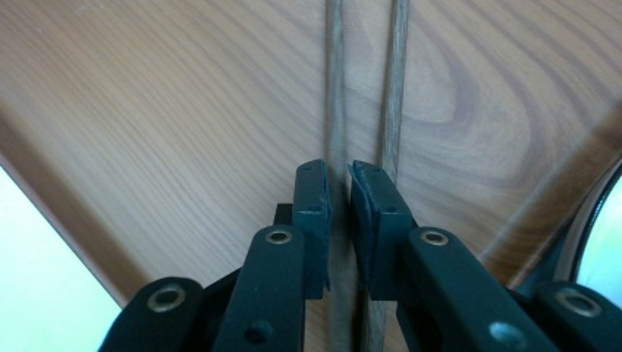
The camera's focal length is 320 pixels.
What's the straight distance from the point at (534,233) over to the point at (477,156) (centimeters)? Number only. 3.2
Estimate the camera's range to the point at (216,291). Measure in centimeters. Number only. 6.2
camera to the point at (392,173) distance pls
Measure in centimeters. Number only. 11.4
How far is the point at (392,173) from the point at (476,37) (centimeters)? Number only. 6.7
